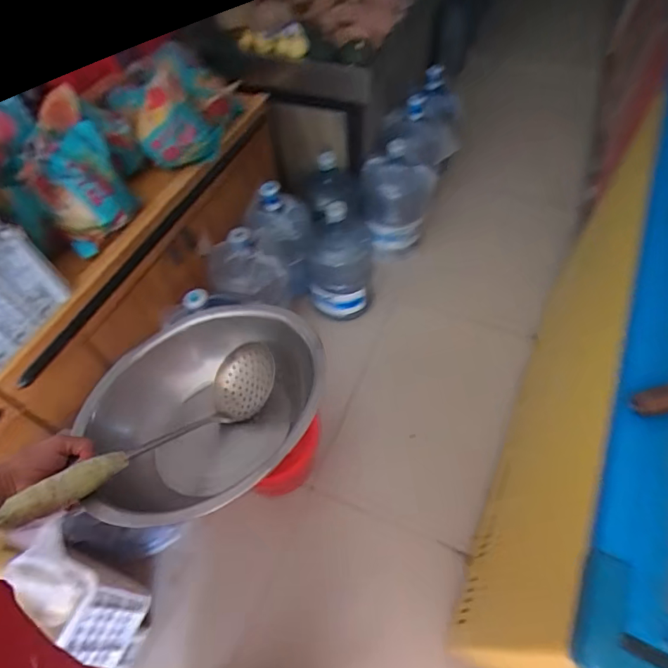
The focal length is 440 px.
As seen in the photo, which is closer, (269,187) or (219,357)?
(219,357)

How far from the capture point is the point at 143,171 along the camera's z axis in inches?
47.09

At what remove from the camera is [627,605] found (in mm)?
413

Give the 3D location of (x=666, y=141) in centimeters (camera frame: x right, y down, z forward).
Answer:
(71.3, -41.2, 94.2)

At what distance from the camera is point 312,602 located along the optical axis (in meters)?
1.236

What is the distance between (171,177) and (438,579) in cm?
134.3

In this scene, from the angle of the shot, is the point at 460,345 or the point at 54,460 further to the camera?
the point at 460,345

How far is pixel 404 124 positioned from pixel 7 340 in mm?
1704

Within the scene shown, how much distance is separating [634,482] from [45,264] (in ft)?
3.585

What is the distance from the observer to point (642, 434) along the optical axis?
1.616 feet

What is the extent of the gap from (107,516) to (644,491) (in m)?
0.550

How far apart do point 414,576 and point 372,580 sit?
4.77 inches

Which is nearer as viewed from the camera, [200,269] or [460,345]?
[200,269]

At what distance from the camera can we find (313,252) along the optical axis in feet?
4.786

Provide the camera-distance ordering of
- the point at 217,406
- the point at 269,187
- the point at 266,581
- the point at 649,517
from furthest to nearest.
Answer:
the point at 269,187
the point at 266,581
the point at 217,406
the point at 649,517

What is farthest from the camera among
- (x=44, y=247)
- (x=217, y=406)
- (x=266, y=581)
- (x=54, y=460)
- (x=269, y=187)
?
(x=269, y=187)

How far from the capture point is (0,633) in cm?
27.0

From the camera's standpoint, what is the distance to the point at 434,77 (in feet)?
6.969

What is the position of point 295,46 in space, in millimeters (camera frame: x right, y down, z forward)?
(-147, -1105, 1687)

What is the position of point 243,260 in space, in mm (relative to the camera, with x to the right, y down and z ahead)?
(-281, -229, 1370)

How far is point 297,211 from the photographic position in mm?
1555

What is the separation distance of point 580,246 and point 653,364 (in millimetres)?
1081

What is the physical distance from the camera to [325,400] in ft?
5.271
